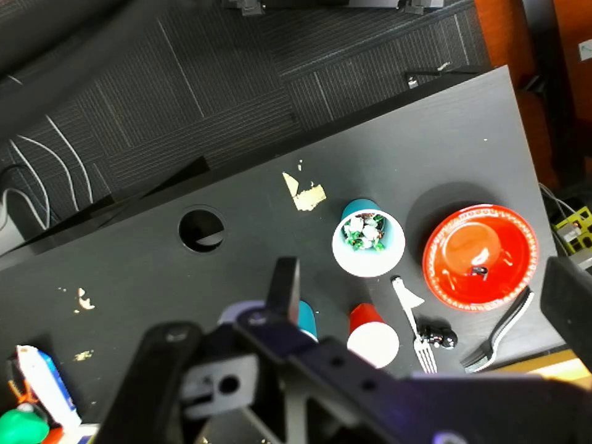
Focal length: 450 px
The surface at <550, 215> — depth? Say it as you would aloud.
One hundred forty-seven centimetres.
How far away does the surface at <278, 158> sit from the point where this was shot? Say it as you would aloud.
Seventy centimetres.
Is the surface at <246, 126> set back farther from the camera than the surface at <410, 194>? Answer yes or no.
Yes.
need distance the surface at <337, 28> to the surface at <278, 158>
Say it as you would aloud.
Seventy-seven centimetres.
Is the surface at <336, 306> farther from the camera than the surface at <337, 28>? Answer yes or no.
No.
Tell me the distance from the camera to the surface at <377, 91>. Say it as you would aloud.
One hundred thirty-six centimetres.
